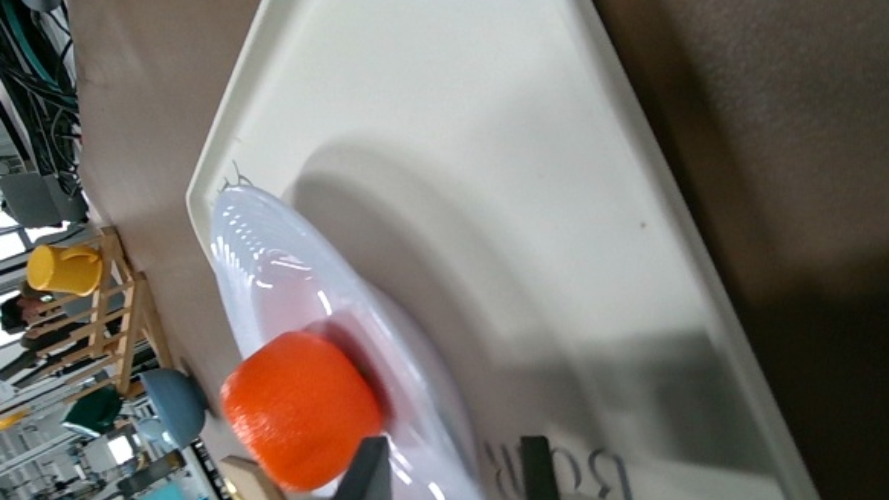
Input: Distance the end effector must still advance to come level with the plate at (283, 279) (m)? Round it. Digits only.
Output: 0.09
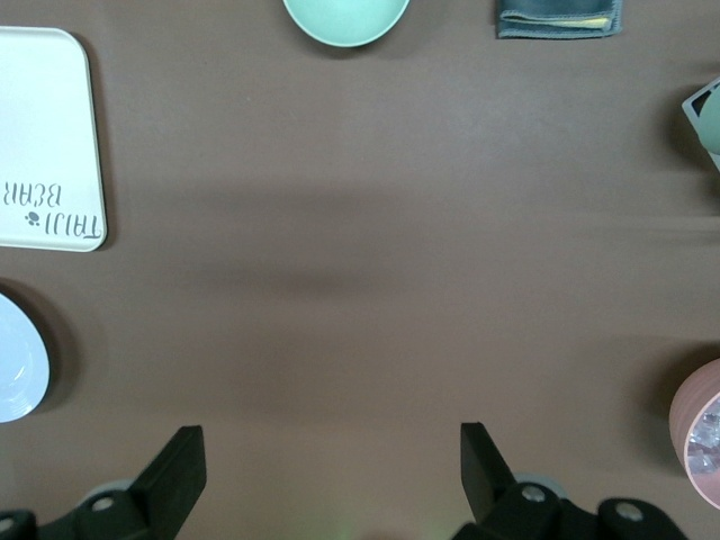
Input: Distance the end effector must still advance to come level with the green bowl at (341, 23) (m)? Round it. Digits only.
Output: 0.34
